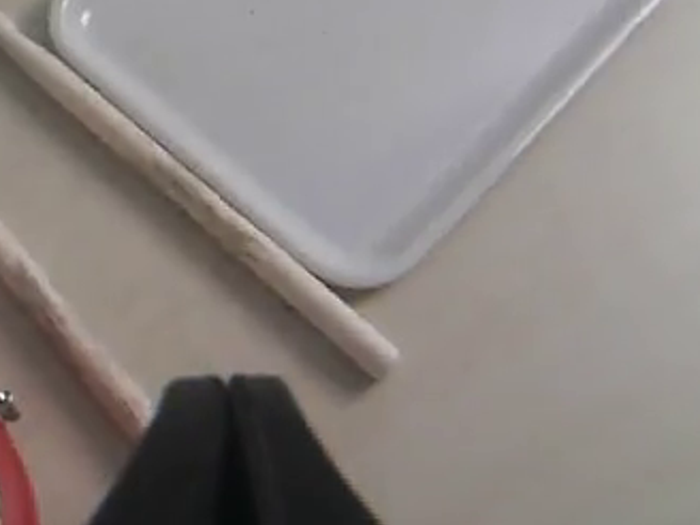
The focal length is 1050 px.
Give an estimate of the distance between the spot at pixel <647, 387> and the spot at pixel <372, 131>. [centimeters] around 14.7 cm
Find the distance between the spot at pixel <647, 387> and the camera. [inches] around 16.9 in
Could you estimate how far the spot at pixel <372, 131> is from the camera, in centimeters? around 45.2 cm
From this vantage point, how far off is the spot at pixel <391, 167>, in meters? around 0.446 m
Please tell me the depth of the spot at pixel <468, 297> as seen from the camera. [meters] around 0.430 m
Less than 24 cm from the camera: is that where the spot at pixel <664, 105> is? no
